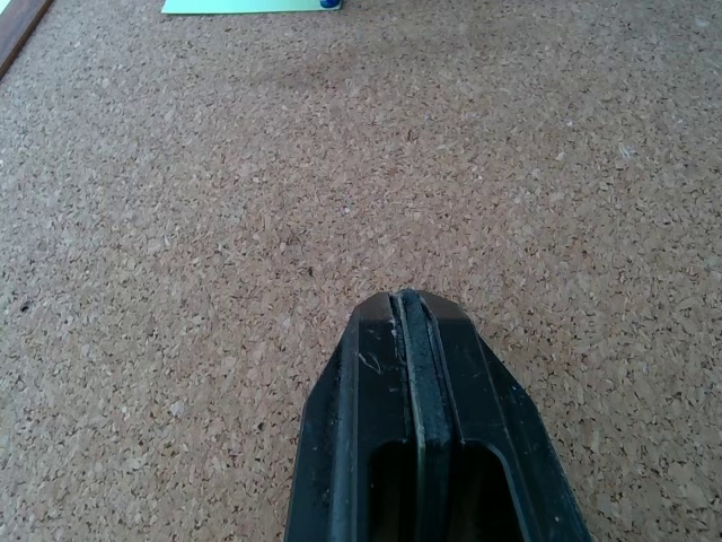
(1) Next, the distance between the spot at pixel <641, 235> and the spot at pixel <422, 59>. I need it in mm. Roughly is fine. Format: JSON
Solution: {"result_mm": 86}
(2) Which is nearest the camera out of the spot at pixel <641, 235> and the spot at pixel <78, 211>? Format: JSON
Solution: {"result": "spot at pixel <641, 235>"}
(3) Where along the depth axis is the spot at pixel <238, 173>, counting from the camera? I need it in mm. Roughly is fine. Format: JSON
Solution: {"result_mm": 134}
